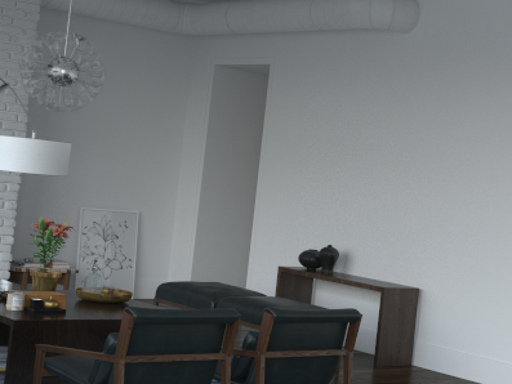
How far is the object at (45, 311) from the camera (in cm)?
714.0
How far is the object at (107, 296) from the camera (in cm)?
796.2
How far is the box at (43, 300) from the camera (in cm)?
729.4
